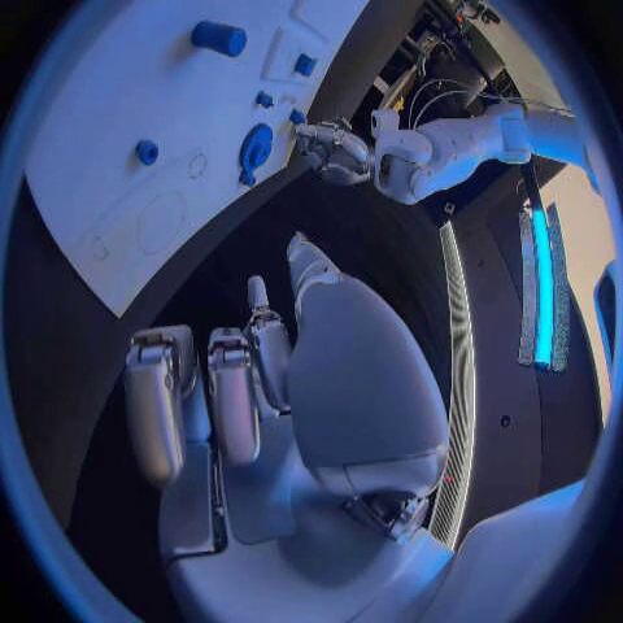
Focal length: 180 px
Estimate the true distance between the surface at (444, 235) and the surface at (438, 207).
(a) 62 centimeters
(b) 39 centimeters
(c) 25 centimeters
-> (b) 39 centimeters
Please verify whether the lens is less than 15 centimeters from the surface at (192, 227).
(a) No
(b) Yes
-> (a) No
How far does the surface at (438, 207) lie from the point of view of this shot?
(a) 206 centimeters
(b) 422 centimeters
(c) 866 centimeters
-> (a) 206 centimeters
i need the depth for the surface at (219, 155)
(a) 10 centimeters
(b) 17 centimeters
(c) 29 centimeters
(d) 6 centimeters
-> (b) 17 centimeters
